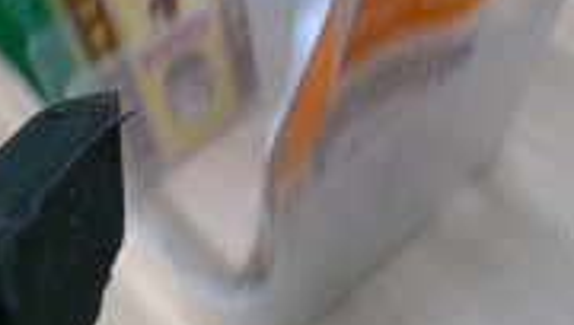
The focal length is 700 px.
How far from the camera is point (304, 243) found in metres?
0.178

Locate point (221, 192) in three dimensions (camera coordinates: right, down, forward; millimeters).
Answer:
(-24, 11, 261)

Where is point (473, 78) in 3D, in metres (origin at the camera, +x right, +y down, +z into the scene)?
(0.053, -0.024, 0.196)

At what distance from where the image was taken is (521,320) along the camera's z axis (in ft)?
0.744

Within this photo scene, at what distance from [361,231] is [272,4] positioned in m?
0.093

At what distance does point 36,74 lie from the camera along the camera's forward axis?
0.749ft

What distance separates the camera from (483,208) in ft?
0.823

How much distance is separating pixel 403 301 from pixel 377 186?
5.7cm

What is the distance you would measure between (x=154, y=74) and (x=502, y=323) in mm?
138

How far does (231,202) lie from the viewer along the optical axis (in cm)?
25.8

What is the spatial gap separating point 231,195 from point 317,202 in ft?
0.318

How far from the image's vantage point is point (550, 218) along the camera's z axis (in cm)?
24.7

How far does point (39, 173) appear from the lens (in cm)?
7.4

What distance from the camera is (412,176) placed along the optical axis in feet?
0.697

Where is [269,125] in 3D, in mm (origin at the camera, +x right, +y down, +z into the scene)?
(-7, -15, 280)

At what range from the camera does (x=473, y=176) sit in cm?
25.8

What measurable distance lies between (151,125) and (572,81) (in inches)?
6.67

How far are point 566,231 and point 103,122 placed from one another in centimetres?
19.9
